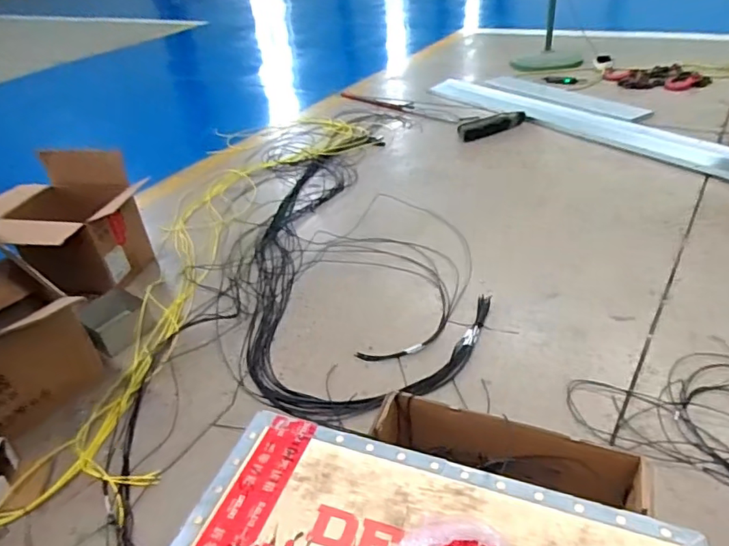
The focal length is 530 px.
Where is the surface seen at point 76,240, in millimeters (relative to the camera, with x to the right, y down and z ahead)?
(-817, -92, 1483)

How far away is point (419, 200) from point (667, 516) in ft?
4.605

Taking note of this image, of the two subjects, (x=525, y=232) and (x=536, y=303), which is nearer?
(x=536, y=303)

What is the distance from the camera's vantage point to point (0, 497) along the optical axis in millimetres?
1023

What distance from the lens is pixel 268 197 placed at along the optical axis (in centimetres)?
217.7

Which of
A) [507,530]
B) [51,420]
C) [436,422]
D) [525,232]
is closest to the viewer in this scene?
[507,530]

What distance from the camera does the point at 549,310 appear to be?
1457 millimetres

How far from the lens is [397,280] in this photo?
1.632 m

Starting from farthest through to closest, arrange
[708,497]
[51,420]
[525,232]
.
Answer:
1. [525,232]
2. [51,420]
3. [708,497]

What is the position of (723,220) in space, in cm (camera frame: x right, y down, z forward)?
(115.9, -17.1, 177.8)

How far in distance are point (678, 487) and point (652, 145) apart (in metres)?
1.723

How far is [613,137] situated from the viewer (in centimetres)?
243.6

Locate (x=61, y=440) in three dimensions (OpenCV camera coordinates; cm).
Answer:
(-68.0, 37.6, 116.5)

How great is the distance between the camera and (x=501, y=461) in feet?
2.905

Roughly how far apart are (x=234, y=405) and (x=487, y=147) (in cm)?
177.9

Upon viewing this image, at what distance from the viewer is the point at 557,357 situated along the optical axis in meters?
1.311

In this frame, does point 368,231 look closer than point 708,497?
No

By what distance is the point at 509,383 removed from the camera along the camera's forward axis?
1250mm

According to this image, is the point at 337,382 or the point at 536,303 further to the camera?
the point at 536,303

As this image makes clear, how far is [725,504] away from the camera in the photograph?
3.259 feet

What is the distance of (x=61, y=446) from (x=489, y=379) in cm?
97.5

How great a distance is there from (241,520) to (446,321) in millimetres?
950

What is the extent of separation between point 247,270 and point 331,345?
0.470 m
